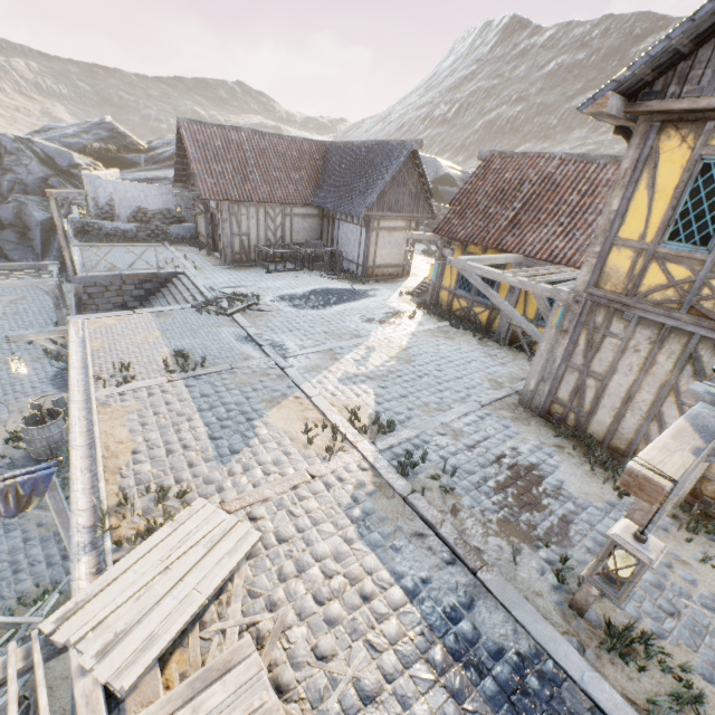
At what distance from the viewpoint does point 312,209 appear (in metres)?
18.7

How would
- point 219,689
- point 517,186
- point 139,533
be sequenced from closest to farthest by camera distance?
1. point 219,689
2. point 139,533
3. point 517,186

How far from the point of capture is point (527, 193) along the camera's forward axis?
1153 cm

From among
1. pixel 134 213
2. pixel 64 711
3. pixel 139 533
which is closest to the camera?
pixel 139 533

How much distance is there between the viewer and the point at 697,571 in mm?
5168

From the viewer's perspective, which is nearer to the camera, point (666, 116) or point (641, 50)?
point (666, 116)

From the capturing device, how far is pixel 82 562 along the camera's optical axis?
4379mm

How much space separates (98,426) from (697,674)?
927cm

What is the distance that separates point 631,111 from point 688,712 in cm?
793

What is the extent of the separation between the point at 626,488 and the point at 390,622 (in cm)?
312

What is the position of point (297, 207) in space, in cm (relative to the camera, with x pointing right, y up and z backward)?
(-305, 766, -1823)

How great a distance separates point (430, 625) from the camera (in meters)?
4.19

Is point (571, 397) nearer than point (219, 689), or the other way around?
point (219, 689)

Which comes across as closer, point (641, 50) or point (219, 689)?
point (219, 689)

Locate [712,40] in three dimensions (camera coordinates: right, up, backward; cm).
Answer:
(488, 436, -492)

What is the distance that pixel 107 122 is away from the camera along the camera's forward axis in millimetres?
30062

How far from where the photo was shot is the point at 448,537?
5.18 m

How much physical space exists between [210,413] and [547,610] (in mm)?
6360

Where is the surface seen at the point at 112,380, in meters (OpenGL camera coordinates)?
(-5.48, -0.51, -7.98)

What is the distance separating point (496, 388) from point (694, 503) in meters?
4.21

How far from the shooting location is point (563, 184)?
36.3 ft

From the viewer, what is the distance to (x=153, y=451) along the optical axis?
20.2 feet

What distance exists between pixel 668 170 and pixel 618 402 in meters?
4.07
